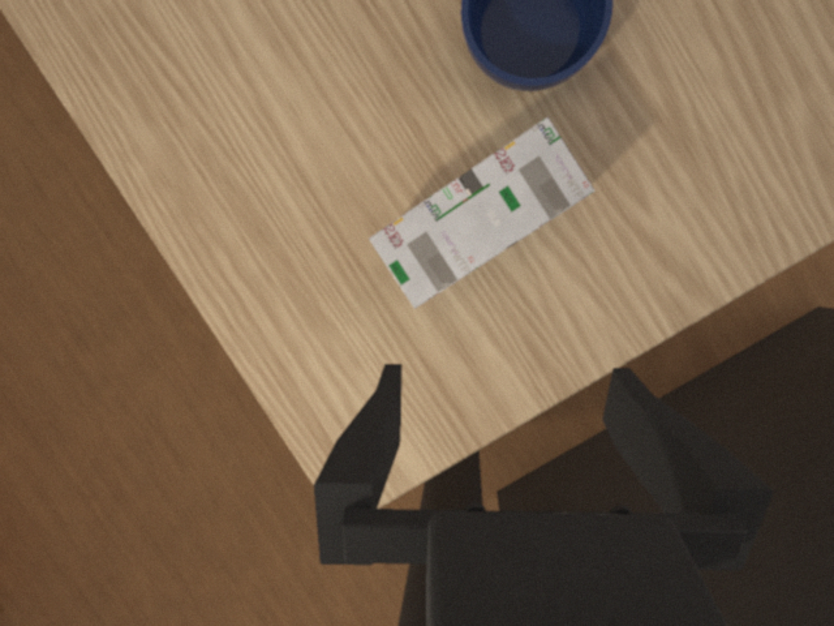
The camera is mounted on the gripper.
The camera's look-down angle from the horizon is 82 deg.
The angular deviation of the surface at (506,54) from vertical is 90 deg.
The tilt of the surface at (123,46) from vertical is 90 deg.
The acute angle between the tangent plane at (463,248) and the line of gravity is 90 deg.
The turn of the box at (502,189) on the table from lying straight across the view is 33 deg.
